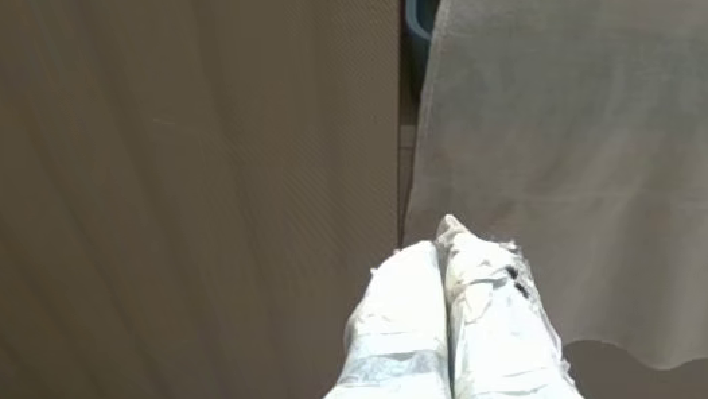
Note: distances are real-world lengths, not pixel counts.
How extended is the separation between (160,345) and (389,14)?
303 mm

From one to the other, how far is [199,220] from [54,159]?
0.073 meters

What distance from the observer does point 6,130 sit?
394 millimetres

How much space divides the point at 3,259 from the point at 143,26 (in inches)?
8.17

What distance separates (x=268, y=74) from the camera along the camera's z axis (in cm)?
35.7

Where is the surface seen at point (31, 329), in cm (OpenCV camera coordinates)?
(-20.3, 8.2, 54.6)

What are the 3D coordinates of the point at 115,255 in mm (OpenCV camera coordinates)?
(-128, 30, 470)

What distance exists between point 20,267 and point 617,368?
1.244ft

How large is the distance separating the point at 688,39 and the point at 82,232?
0.994ft

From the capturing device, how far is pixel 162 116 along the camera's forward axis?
0.380 m

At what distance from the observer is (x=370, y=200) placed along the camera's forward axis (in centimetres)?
42.2

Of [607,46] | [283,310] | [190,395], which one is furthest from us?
[190,395]

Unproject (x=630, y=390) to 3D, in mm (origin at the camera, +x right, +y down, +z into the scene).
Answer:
(195, 134, 598)

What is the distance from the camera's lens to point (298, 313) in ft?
1.667

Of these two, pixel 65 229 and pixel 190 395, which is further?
pixel 190 395

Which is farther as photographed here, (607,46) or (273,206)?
(273,206)

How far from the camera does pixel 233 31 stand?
0.340 meters

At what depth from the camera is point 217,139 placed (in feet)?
1.280

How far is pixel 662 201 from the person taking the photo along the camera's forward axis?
0.433 m

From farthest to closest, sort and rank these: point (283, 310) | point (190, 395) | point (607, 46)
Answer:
point (190, 395) > point (283, 310) > point (607, 46)

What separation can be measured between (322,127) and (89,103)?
3.87 inches

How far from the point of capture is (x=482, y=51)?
37.2cm

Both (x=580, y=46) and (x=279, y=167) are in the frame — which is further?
(x=279, y=167)
